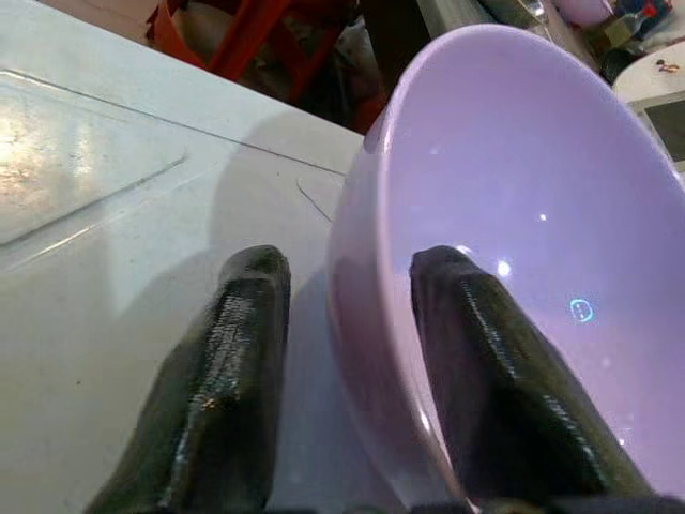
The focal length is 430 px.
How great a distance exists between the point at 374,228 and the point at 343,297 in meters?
0.022

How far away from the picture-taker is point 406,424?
76 mm

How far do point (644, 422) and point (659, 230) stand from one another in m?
0.073

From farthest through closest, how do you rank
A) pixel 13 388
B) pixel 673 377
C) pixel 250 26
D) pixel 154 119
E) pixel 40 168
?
pixel 250 26 > pixel 673 377 > pixel 154 119 > pixel 40 168 > pixel 13 388

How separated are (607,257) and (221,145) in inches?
6.13

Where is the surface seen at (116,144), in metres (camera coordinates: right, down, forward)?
(-0.062, -0.029, 0.117)

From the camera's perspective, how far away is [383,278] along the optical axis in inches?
3.02

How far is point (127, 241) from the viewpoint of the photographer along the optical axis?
0.106 meters

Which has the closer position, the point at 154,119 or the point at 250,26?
the point at 154,119

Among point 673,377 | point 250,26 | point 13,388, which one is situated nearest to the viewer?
point 13,388

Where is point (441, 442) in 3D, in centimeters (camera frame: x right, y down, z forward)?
(1.8, 3.4, 7.6)

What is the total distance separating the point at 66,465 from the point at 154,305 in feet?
0.113

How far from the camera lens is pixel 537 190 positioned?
0.553 ft

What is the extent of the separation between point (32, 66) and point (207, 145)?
47 millimetres

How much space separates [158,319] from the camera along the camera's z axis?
97mm

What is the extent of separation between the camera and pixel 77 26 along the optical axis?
13.0cm

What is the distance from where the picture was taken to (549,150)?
0.161 m

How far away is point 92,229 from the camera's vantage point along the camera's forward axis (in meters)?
0.103

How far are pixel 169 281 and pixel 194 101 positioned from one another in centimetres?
6.6

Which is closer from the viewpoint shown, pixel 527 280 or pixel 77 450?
pixel 77 450

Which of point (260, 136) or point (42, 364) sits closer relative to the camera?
point (42, 364)

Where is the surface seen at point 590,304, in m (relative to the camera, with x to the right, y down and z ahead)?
(0.101, 0.022, 0.176)

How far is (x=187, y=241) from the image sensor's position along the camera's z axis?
0.375ft
